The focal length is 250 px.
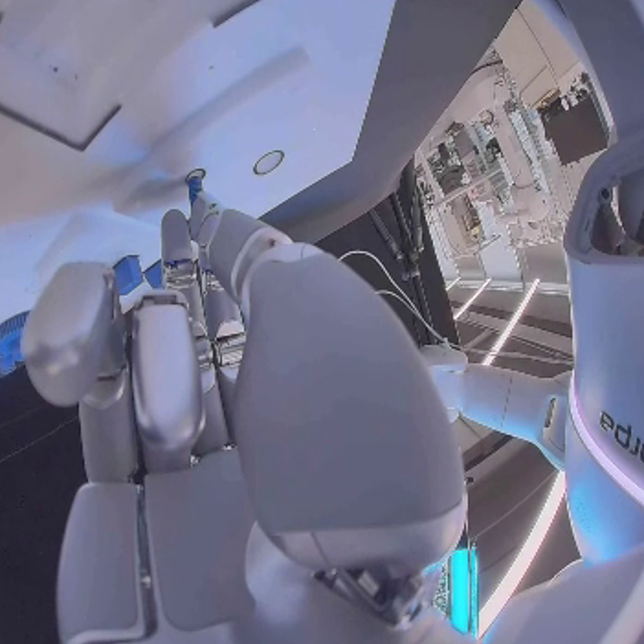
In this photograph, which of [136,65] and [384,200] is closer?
[136,65]

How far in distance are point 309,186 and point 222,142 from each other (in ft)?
0.497

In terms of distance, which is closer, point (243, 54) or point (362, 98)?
point (243, 54)

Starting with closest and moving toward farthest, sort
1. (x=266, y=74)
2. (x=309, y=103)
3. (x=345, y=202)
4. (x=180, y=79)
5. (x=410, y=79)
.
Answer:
(x=180, y=79) < (x=266, y=74) < (x=309, y=103) < (x=410, y=79) < (x=345, y=202)

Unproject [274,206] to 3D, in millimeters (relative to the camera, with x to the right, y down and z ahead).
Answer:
(-46, -93, 235)

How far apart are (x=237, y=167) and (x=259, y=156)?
0.015 meters

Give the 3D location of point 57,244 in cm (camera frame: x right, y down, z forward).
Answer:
(-13.7, -3.0, 7.9)

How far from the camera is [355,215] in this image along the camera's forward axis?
1.974 ft

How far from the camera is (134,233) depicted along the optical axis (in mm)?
121

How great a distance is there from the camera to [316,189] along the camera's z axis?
269 millimetres

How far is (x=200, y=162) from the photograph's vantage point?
0.105 meters

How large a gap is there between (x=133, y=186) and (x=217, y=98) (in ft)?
0.180

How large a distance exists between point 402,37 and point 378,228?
60.3cm

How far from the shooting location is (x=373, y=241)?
0.694m

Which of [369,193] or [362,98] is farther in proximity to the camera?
[369,193]

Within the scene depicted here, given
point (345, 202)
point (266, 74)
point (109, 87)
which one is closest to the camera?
point (109, 87)

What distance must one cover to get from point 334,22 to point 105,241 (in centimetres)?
15.4

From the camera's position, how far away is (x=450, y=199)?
3207 millimetres

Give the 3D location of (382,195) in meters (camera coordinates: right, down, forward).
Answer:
(0.149, -0.234, 0.554)

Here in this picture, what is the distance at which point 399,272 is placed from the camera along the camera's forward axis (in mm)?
713

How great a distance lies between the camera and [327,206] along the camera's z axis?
366 mm

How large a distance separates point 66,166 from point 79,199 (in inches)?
0.84

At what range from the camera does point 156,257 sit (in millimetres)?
167
